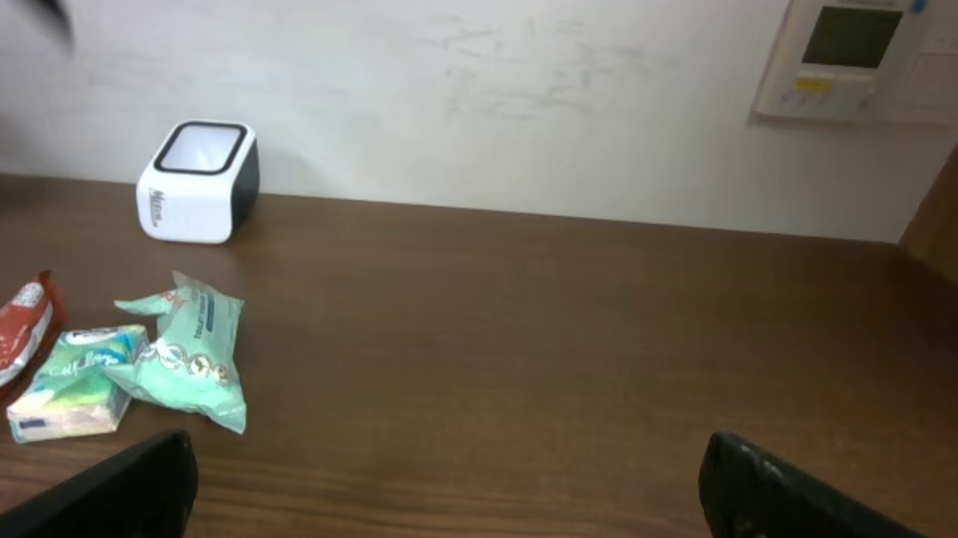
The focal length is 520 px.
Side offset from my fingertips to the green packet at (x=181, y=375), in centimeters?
15.5 centimeters to the left

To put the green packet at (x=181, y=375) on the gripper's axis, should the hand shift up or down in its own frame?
down

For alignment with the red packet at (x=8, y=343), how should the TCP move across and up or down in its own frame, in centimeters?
27.4 centimeters to the left, 10.4 centimeters down

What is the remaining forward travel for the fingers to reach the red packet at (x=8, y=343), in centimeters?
19.6 centimeters

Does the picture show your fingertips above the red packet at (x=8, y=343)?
no

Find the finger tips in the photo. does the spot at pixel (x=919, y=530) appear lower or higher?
lower

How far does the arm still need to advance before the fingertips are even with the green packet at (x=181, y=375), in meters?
0.172 meters

